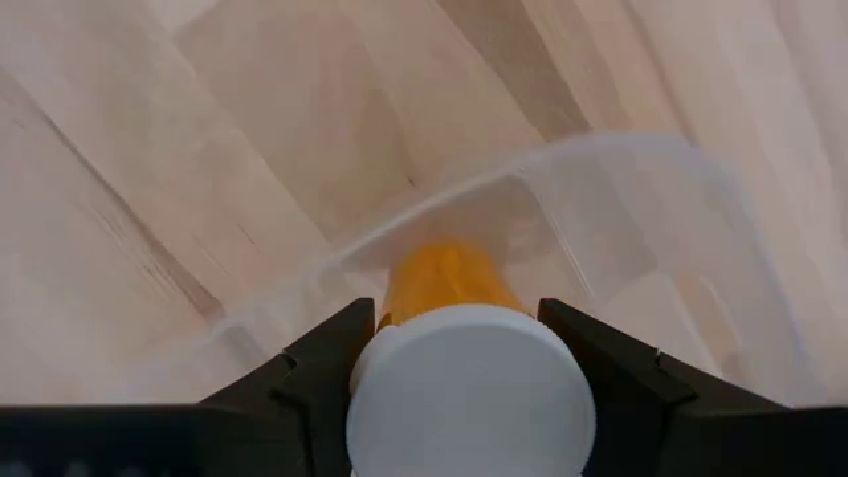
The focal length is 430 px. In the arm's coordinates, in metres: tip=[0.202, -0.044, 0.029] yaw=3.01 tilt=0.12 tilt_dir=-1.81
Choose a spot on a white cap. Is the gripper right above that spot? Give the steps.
White cap: at (472, 406)
Spot straight below the gripper: (463, 314)
Error right in the picture ≈ -0.001 m
Error up in the picture ≈ -0.005 m
Picture right, in the arm's axes = (cos(yaw), sin(yaw)) = (cos(3.01), sin(3.01)) = (-0.991, 0.131)
Picture up, in the arm's axes = (-sin(yaw), cos(yaw)) = (-0.131, -0.991)
Move = error right * picture right + error up * picture up = -0.001 * (-0.991, 0.131) + (-0.005) * (-0.131, -0.991) = (0.002, 0.005) m
Target = tip + move = (0.202, -0.044) + (0.002, 0.005) = (0.204, -0.039) m
Distance to move = sqrt(0.002^2 + 0.005^2) = 0.005 m
Lined up (within 0.02 m)? 0.005 < 0.02, so yes
